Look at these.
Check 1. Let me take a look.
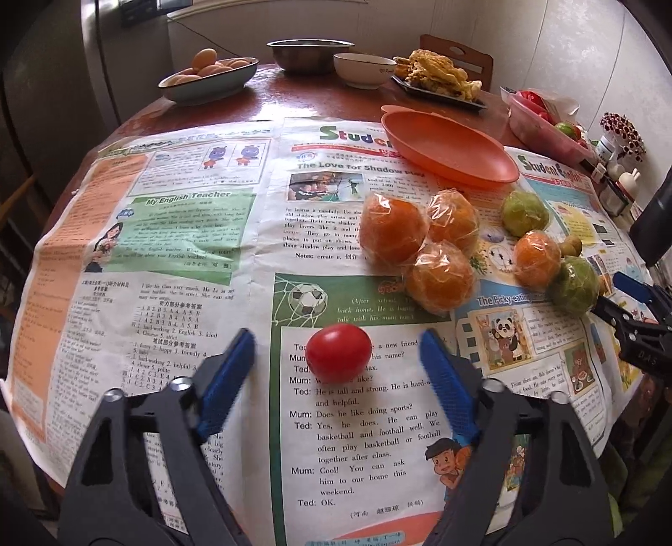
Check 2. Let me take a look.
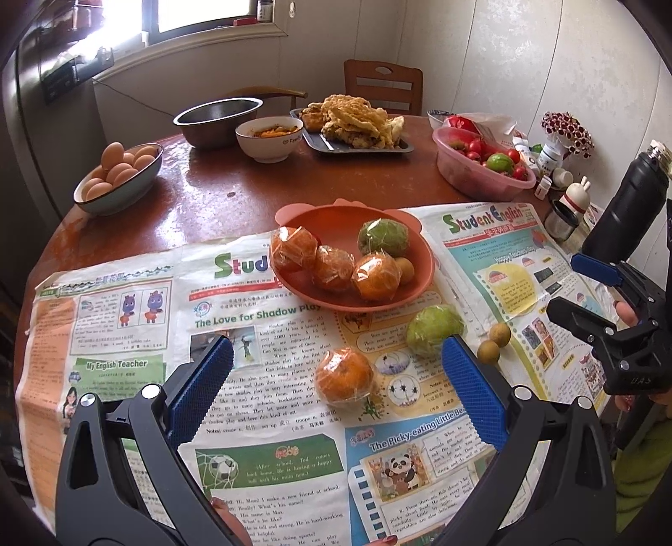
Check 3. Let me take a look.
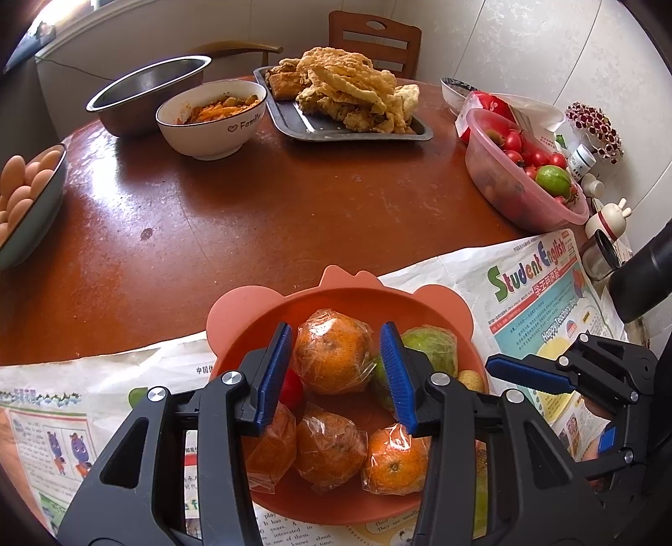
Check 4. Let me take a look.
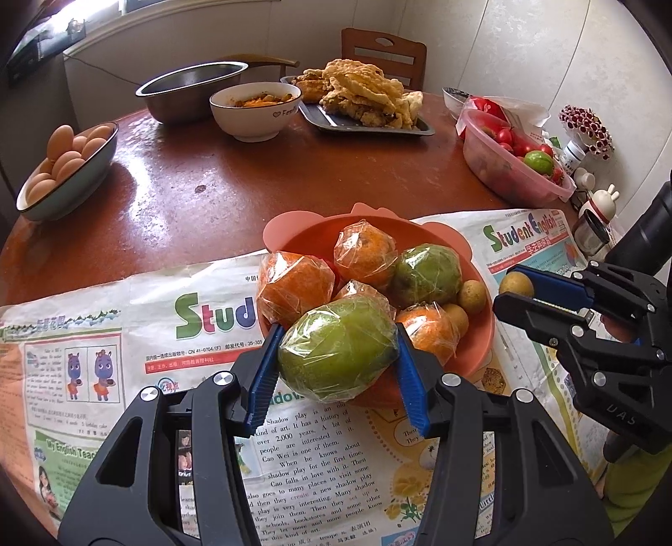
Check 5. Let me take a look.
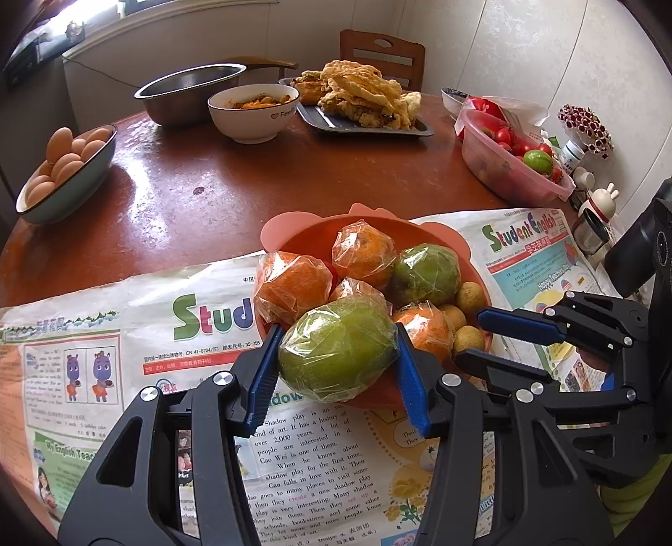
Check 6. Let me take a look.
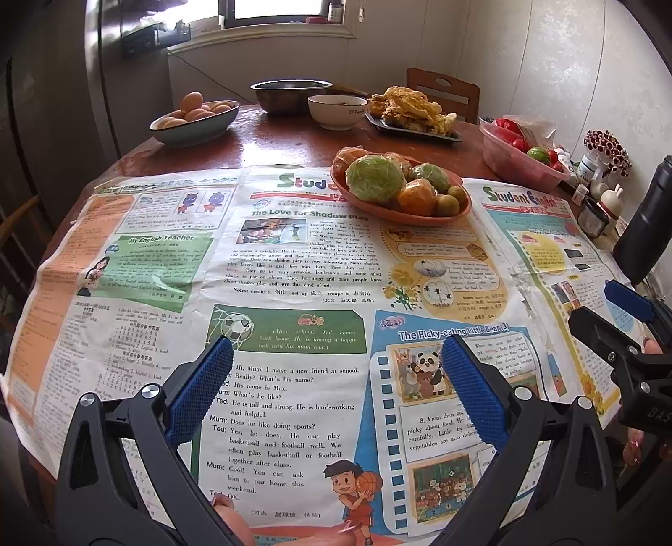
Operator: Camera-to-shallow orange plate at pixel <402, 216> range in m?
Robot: 0.221 m
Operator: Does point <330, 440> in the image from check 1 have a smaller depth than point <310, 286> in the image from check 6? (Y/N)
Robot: Y
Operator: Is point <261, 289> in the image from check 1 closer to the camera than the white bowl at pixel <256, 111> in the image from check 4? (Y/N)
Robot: Y
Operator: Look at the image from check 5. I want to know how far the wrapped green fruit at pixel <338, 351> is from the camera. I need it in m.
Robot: 0.091 m
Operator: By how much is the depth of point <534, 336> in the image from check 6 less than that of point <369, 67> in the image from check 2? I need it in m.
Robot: 0.738 m
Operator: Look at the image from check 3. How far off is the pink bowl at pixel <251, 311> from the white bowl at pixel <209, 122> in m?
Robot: 0.156 m
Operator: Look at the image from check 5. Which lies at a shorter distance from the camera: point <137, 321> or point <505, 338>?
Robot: point <137, 321>
